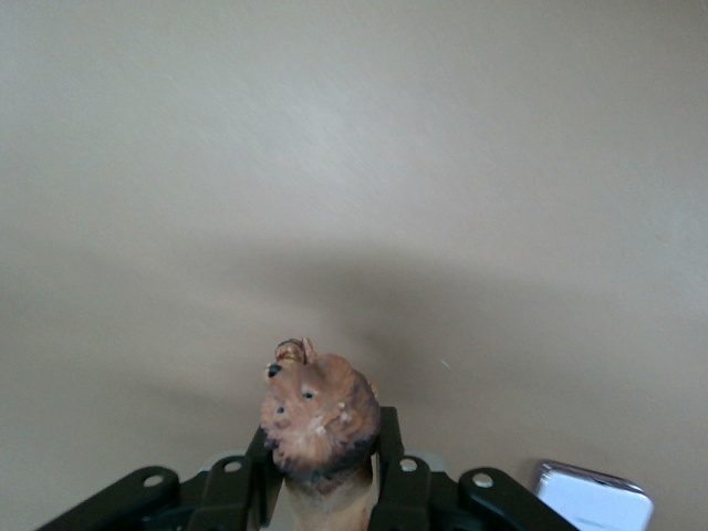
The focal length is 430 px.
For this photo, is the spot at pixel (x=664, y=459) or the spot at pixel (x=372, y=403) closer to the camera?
spot at pixel (x=372, y=403)
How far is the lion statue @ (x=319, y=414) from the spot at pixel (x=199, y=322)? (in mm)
194
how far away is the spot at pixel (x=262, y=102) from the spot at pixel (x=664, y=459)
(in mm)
356
